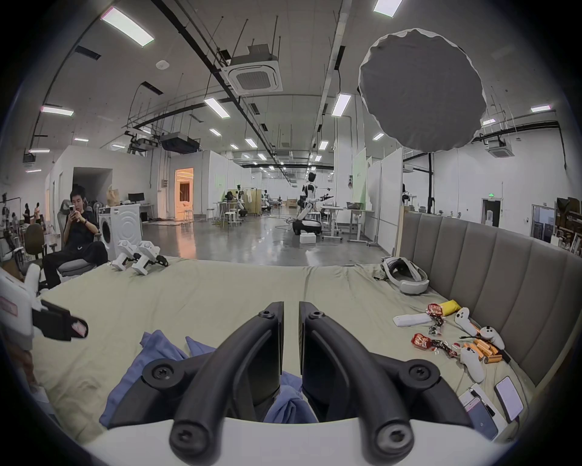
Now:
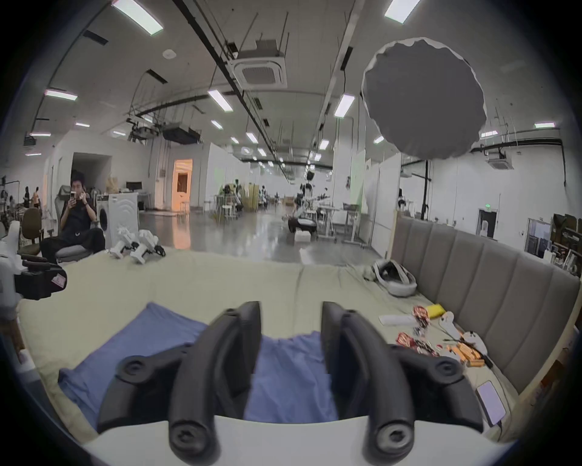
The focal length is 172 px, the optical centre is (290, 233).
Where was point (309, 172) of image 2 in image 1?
[311, 173]
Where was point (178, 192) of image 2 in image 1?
[181, 201]
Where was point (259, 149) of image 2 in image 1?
[259, 154]
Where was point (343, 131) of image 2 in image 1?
[342, 130]
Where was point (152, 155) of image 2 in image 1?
[152, 166]
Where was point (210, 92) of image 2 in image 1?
[206, 100]
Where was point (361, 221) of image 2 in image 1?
[366, 219]
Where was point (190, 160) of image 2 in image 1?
[190, 168]
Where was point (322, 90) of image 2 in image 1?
[318, 91]
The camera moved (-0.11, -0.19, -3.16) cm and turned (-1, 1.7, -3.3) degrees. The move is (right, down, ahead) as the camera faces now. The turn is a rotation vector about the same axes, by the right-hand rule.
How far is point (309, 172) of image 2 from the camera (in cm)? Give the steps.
Match in image 1: (311, 173)
Lens distortion: small
With the camera's turn undone = (311, 173) rotated by (1, -1.7, 3.3) degrees = (309, 171)
Shift in y = 171 - 172 = -1 px, too small to triangulate
Depth by eye ≈ 410.9 cm
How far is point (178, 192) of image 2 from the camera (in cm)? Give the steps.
Match in image 1: (181, 201)
Lens distortion: too large to triangulate
Depth by eye ≈ 631.5 cm
